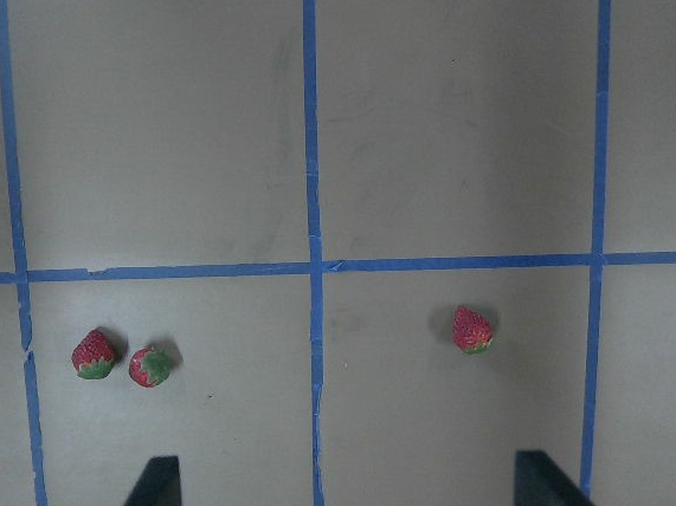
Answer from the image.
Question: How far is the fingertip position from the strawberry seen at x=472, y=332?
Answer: From the fingertips, the distance to the strawberry seen at x=472, y=332 comes to 30.5 cm.

